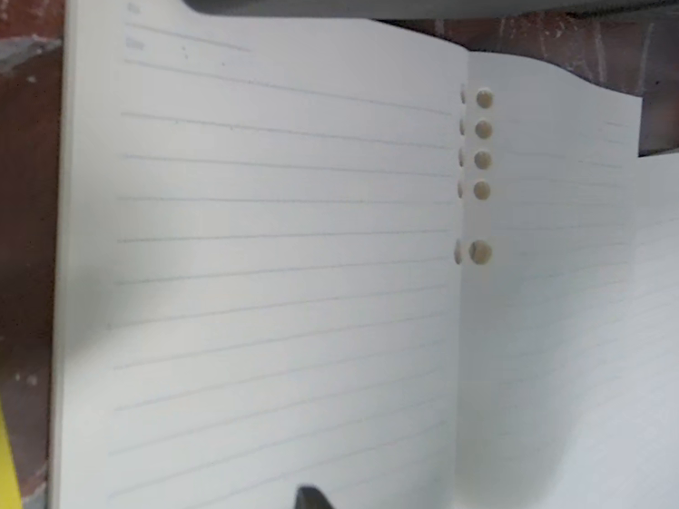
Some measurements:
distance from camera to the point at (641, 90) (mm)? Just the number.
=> 362
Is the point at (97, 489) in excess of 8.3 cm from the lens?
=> yes
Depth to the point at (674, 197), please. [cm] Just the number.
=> 39
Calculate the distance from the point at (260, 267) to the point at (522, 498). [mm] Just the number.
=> 165
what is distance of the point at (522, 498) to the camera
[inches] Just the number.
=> 11
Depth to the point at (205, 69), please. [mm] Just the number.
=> 131
